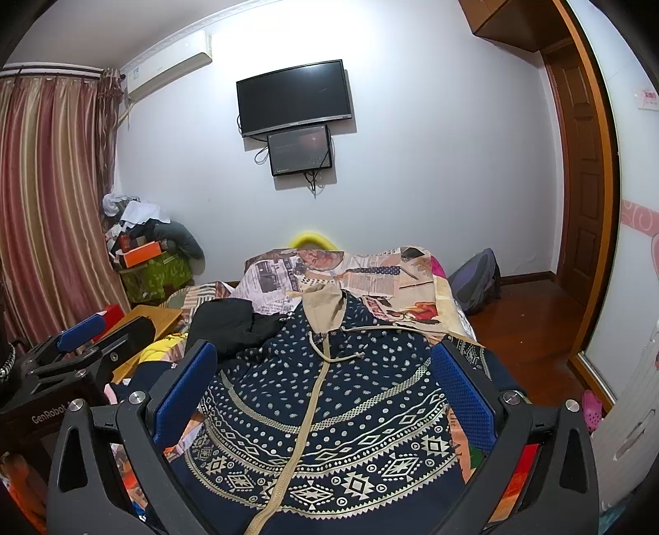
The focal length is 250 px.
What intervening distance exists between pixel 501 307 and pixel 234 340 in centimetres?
173.2

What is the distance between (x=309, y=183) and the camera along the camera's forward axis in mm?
1637

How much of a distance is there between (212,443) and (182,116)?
2.131 m

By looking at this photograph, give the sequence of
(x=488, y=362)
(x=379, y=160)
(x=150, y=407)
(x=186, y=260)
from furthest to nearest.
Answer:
(x=186, y=260) → (x=379, y=160) → (x=488, y=362) → (x=150, y=407)

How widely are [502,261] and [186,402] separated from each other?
2217 mm

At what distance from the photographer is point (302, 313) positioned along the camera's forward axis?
67.3 centimetres

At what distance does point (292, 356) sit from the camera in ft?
1.745

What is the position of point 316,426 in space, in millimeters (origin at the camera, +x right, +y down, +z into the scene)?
(-6, 224, 324)

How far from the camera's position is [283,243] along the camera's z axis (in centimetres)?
181.5

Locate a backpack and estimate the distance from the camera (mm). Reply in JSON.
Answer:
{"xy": [478, 280], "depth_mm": 1409}

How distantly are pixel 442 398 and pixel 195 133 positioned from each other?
2.093m

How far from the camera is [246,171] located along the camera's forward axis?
1.642m

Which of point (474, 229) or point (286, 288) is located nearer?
point (286, 288)

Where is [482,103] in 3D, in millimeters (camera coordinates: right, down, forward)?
(1173, -1227, 1250)

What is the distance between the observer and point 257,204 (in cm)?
172.4

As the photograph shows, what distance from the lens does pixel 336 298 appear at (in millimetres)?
671

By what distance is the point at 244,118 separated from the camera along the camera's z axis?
1.435 metres

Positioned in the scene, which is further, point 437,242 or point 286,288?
point 437,242
